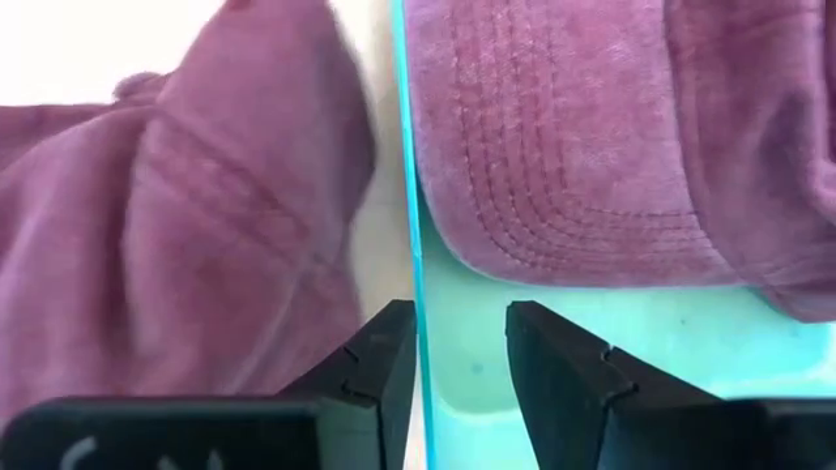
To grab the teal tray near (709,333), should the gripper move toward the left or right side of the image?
Right
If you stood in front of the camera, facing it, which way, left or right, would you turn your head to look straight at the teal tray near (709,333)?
Left
